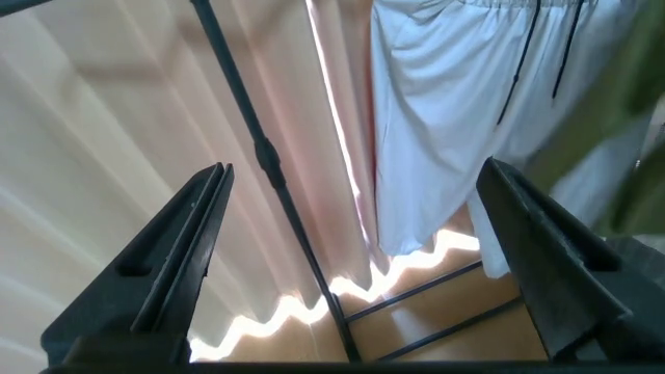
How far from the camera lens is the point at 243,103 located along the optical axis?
0.48 m

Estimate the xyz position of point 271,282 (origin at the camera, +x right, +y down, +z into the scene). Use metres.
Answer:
(-0.194, 0.323, 1.153)

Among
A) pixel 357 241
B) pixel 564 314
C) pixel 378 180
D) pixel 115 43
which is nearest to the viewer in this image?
pixel 564 314

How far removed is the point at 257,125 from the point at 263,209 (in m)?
0.40

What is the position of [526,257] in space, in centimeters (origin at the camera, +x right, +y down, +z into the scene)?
(7.6, 2.7, 13.2)

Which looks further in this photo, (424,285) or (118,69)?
(424,285)

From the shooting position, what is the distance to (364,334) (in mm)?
1150

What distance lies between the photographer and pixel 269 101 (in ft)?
2.43

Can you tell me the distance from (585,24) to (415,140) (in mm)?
367

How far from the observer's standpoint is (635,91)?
1.619ft

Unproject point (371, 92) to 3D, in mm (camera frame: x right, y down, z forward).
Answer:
(90, -200, 734)

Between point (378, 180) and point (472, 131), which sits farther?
point (378, 180)

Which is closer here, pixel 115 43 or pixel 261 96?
pixel 115 43

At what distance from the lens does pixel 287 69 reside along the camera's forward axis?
0.67 metres

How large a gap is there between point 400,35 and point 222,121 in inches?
14.50

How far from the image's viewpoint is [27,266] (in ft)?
2.45

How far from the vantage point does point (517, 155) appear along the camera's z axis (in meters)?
0.67

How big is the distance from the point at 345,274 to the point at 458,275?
399 millimetres

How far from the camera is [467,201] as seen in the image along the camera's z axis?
33.28 inches

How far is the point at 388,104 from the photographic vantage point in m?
0.73

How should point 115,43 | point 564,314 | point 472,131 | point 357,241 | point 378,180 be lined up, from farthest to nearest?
point 357,241
point 378,180
point 472,131
point 115,43
point 564,314

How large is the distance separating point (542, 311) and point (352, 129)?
2.199 ft

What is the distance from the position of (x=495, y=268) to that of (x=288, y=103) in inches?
27.97
